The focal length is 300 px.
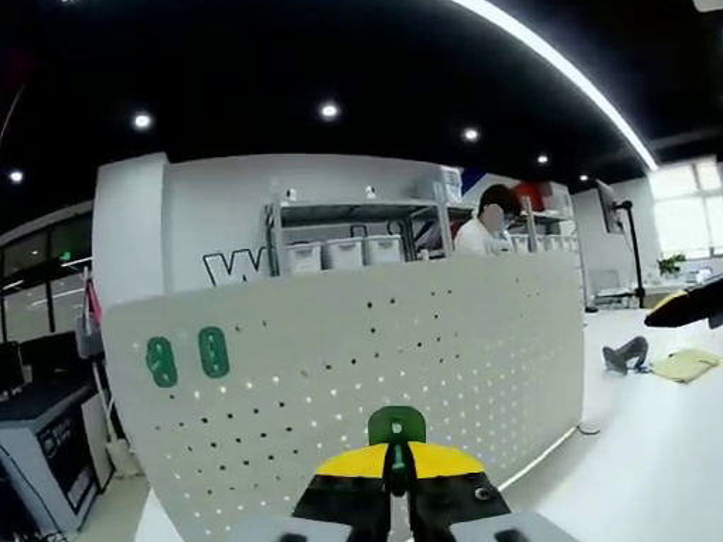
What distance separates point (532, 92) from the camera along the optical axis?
7.958ft

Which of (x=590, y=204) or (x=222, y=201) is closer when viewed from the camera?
(x=222, y=201)

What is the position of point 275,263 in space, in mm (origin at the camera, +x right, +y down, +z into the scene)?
(-782, -74, 2637)

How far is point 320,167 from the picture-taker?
2.941 metres

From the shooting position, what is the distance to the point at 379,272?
0.992 ft

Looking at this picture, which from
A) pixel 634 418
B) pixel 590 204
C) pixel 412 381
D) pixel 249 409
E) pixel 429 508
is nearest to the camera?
pixel 429 508

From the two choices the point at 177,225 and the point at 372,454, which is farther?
the point at 177,225

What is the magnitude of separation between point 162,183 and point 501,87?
3.292m

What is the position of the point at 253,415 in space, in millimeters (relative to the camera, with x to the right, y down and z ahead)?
(-102, 128, 238)

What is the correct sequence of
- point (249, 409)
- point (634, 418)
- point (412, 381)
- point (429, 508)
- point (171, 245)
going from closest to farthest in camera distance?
1. point (429, 508)
2. point (249, 409)
3. point (412, 381)
4. point (634, 418)
5. point (171, 245)

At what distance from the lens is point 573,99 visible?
2378 millimetres

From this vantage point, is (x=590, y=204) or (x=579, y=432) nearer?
(x=579, y=432)

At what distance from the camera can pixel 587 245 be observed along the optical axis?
4.150 meters

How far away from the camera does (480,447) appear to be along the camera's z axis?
0.331 m

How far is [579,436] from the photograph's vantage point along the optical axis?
1.324 feet

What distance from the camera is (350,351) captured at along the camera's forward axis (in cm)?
28.1

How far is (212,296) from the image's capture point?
240 millimetres

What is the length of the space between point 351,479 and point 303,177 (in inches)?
118.63

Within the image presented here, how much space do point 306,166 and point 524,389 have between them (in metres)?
2.917

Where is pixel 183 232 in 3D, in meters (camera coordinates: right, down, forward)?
(-1.608, -0.380, 2.341)

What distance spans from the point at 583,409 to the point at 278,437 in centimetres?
66.1

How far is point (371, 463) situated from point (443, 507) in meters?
0.038
